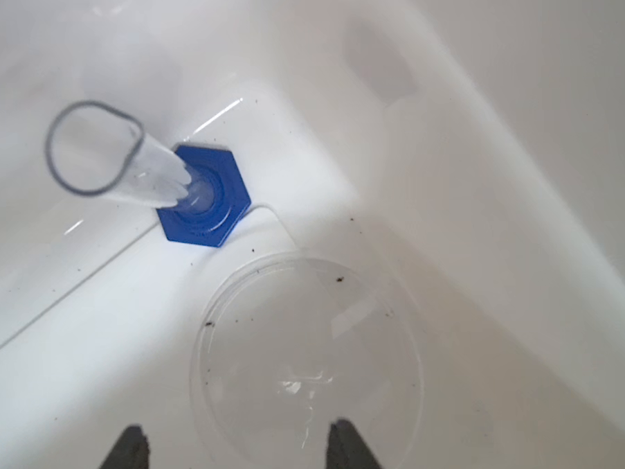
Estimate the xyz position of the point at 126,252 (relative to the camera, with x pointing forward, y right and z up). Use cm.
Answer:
(19.5, -8.2, -0.8)

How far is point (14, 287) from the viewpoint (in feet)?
0.622

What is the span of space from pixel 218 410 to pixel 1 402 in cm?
9.6

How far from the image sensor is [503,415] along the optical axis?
0.218 m

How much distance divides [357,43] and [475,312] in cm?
11.8

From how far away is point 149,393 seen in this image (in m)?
0.201

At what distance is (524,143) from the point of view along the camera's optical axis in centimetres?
21.2

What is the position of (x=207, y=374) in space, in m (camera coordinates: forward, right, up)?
(0.203, -0.047, -0.056)

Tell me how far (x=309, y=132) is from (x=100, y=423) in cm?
14.9

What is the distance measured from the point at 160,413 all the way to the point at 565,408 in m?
0.170

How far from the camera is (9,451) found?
196 millimetres

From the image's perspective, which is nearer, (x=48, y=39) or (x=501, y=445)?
(x=48, y=39)

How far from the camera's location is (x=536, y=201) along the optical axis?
8.45 inches

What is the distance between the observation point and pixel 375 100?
205 millimetres

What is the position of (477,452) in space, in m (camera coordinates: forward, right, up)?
(0.218, 0.066, -0.083)

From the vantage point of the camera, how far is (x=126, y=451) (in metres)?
0.086

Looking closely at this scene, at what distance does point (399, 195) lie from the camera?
0.209 m

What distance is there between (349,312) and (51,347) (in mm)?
131

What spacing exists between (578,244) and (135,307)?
7.47 inches
